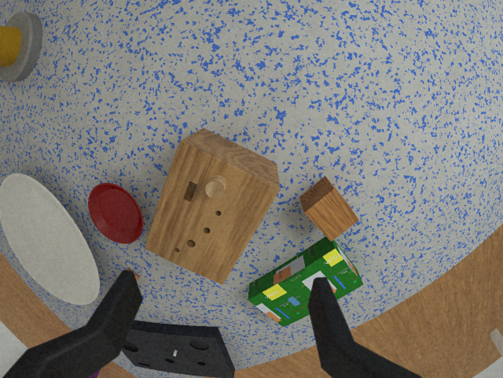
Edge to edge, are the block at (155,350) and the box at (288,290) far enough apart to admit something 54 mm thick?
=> Yes.
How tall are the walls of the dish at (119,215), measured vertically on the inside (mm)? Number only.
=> 9
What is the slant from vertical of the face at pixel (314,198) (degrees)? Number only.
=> 1
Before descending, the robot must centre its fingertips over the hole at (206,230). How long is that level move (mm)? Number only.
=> 39
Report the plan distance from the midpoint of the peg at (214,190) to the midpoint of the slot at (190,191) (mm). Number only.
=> 21
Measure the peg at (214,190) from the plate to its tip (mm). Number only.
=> 12
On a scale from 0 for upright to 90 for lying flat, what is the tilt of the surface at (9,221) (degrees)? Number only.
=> 62
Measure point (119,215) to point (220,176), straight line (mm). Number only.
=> 159
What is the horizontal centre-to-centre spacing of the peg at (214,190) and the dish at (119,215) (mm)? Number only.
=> 141
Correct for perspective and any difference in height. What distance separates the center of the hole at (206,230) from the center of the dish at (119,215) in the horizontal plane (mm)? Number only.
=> 120
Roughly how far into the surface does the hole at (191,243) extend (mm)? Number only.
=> 6
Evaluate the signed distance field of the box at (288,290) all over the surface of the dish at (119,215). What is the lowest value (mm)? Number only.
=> 132
